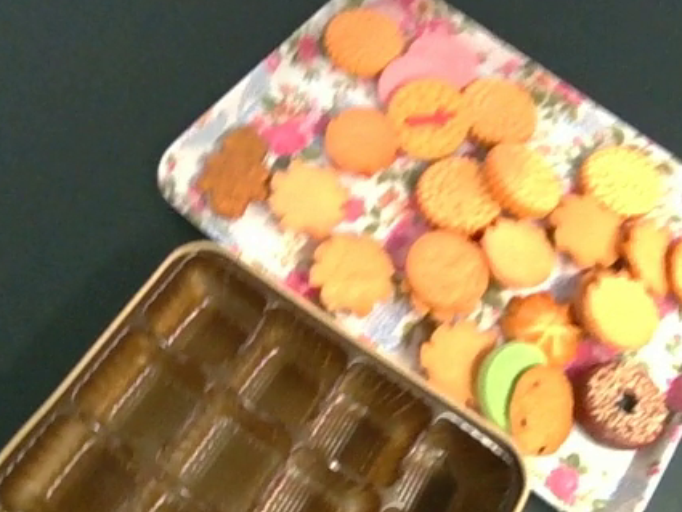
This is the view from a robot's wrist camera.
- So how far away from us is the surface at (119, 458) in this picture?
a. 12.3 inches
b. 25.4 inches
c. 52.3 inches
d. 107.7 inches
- a
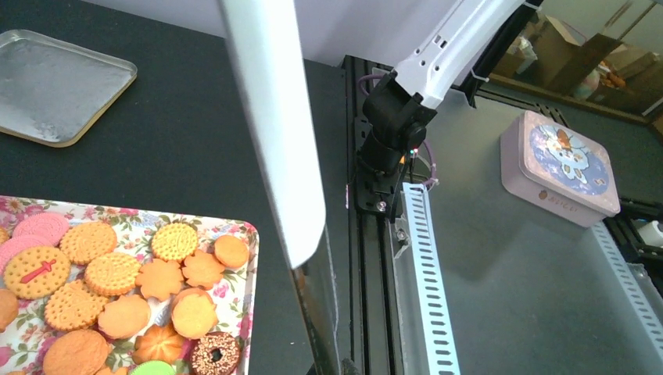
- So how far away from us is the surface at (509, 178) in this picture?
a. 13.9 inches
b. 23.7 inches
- b
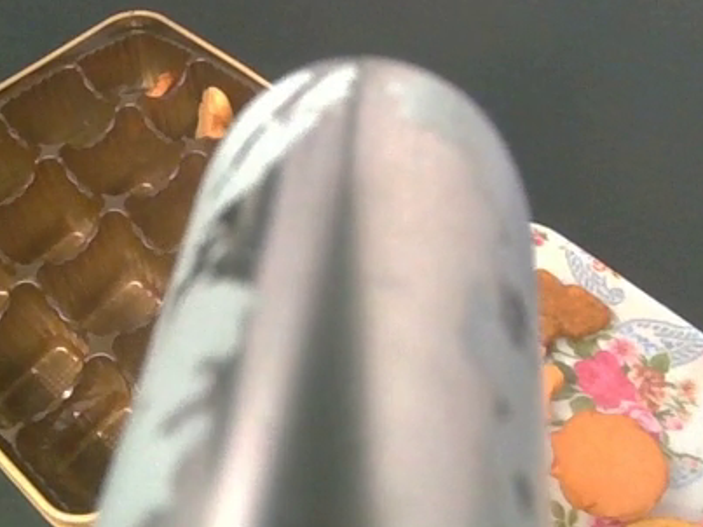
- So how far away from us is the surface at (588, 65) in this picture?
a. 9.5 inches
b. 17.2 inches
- b
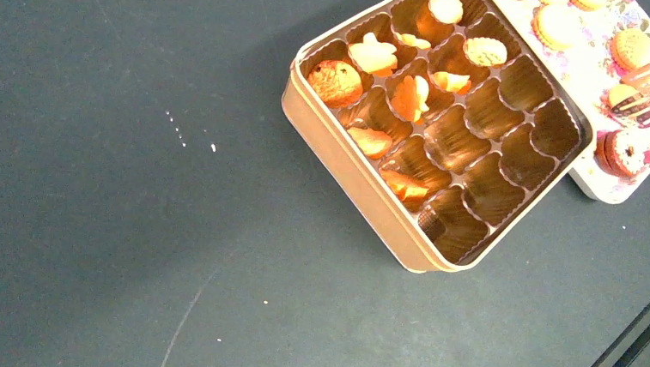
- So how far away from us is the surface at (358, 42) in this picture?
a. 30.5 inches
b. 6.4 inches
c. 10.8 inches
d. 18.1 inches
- c
